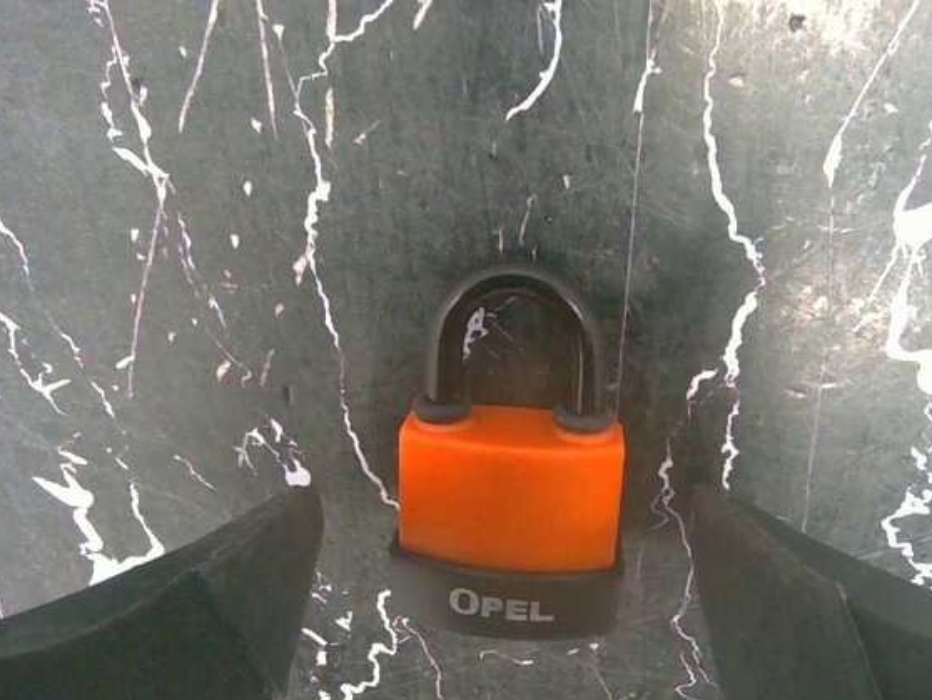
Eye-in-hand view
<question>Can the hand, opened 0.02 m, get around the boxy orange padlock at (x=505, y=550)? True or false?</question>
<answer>false</answer>
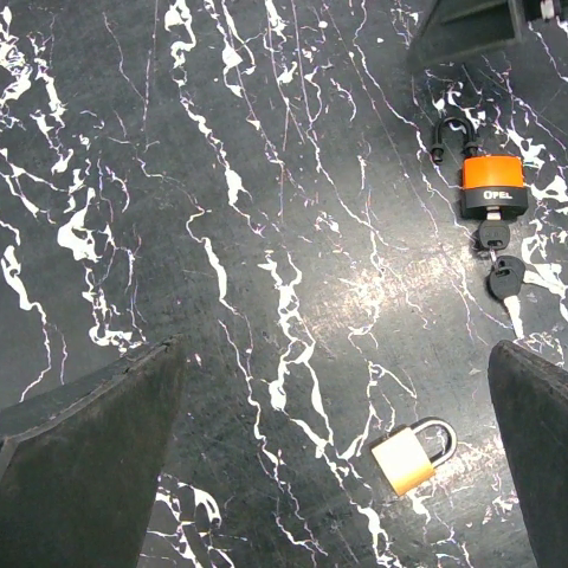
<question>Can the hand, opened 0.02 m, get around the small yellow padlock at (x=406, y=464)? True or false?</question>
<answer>false</answer>
